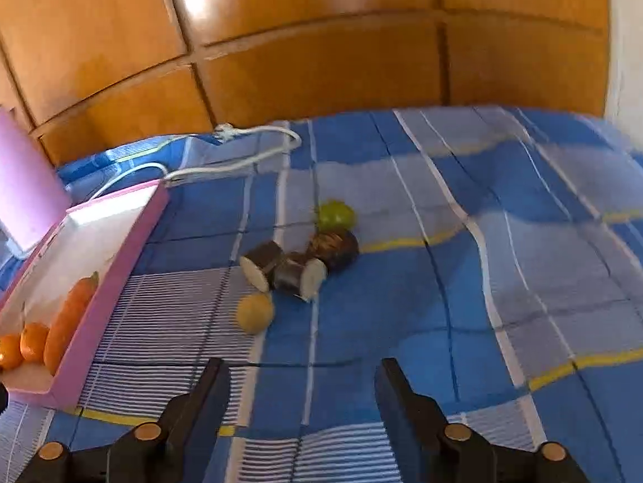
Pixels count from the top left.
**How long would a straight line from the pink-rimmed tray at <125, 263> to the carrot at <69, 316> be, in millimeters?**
78

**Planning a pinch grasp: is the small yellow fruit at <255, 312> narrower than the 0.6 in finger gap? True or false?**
false

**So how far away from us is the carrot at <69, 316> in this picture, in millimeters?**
256

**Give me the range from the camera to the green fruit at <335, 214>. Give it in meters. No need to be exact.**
0.29

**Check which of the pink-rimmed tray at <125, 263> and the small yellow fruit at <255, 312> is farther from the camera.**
pink-rimmed tray

